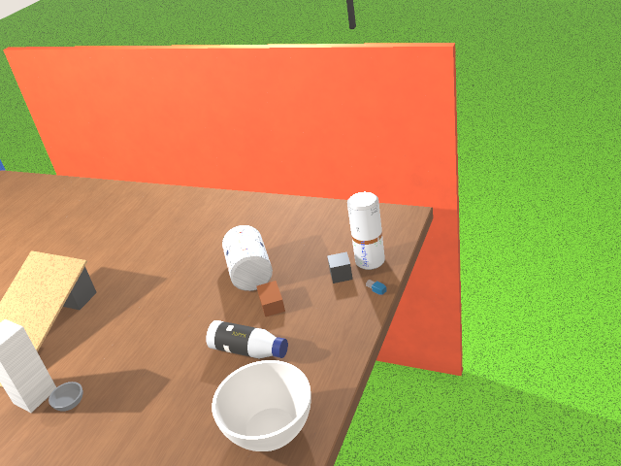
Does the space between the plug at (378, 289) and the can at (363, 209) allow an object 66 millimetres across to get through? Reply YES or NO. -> NO
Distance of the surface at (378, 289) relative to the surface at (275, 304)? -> 174 millimetres
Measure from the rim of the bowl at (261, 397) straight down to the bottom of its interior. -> 63 millimetres
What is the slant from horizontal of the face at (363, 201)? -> 1°
